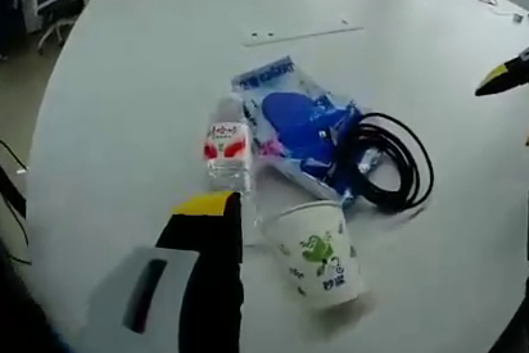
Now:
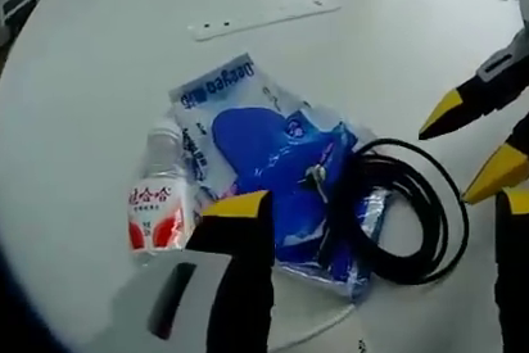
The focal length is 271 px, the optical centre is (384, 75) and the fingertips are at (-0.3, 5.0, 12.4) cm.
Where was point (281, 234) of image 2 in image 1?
[306, 158]
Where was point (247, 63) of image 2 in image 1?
[288, 63]
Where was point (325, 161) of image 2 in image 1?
[338, 126]
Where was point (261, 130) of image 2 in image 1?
[296, 106]
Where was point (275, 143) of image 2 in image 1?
[306, 114]
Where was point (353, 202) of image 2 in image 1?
[353, 153]
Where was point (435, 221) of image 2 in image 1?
[410, 172]
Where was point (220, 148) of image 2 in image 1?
[267, 116]
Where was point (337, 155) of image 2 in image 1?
[346, 124]
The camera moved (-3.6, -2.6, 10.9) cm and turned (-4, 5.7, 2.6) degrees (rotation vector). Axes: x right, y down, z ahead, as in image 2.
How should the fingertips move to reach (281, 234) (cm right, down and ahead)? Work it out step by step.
Match in image 1: (306, 158)
Lens distortion: too large to triangulate
Depth by eye ~ 13.2 cm
Right of the camera ~ -6.1 cm
Down from the camera ~ 9.4 cm
Offset = (right, down, depth) - fingertips = (-6.1, 9.4, 13.2) - (-0.3, 5.0, 12.4) = (-5.8, 4.4, 0.8) cm
Between the fingers? no
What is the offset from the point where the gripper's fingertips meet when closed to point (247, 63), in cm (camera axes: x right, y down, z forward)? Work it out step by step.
Match in image 1: (288, 63)
Lens distortion: significant, but it mostly cancels in the depth
Corrected for the turn = (288, 63) rotated by (4, -5.7, -2.6) degrees = (255, 48)
Parallax in y = 48 - 63 = -15 px
Pixels from centre = 48 - 75 = -27 px
Depth = (focal length * move down - pixels from centre * move ahead) / parallax = (271 * (-2.6) - (-27) * 10.9) / (-15) = (-704.6 - (-294.3)) / (-15) = -410.3 / (-15) = 27.4 cm
Right of the camera ~ -15.3 cm
Down from the camera ~ -1.4 cm
Offset = (right, down, depth) - fingertips = (-15.3, -1.4, 27.4) - (-0.3, 5.0, 12.4) = (-15.0, -6.4, 15.0) cm
Between the fingers? no
